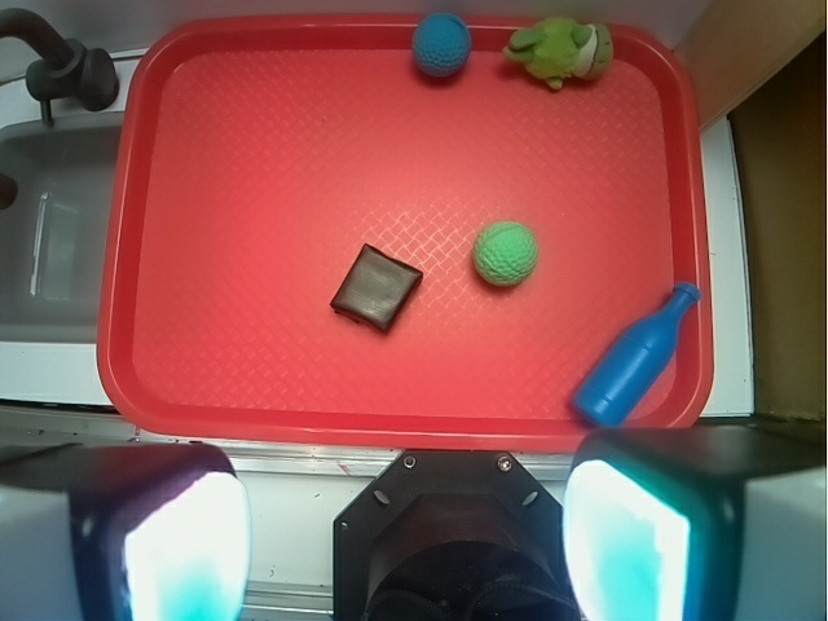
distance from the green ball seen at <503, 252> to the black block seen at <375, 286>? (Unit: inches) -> Best guess: 3.3 inches.
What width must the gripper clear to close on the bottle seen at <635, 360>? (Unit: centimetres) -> I'd put it at 3.4 centimetres.
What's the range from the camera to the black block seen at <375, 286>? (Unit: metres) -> I'd say 0.283 metres.
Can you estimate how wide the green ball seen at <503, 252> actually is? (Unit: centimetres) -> 4.0 centimetres wide.
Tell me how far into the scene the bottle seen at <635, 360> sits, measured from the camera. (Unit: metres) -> The camera is 0.267 metres from the bottle seen at <635, 360>.
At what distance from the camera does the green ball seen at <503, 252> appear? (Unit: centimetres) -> Its depth is about 26.4 centimetres.
